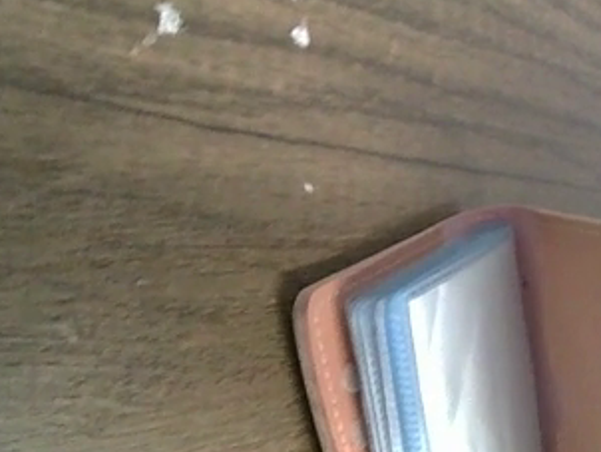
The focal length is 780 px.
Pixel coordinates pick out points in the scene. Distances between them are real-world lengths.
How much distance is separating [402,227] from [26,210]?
9.4 cm

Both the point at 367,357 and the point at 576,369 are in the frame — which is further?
the point at 576,369

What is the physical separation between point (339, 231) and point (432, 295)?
25 millimetres

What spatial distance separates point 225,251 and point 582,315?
0.281 ft

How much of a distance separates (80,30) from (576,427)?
5.59 inches

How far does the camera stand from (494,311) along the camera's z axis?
18.6 centimetres

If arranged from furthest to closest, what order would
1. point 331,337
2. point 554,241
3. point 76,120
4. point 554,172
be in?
point 554,172, point 554,241, point 331,337, point 76,120

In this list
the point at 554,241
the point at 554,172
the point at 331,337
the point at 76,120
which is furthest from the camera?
the point at 554,172

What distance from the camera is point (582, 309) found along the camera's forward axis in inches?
6.92

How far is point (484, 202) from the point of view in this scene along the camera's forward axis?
220mm

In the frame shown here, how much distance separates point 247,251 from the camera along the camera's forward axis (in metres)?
0.153

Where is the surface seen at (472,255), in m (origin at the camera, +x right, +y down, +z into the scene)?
(0.040, 0.007, 0.180)

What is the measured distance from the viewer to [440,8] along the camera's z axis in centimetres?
20.5

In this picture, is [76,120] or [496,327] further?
[496,327]

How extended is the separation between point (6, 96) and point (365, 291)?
76 millimetres

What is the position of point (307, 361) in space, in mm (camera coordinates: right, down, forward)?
(1, 27, 158)

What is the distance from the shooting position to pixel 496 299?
0.615 ft

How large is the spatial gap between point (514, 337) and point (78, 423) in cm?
11.1

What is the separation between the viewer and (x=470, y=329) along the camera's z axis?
0.585ft

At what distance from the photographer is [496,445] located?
186mm

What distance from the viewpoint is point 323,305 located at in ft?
0.517

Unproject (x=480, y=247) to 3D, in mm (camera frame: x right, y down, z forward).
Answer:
(43, 5, 185)

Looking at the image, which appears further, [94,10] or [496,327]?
[496,327]
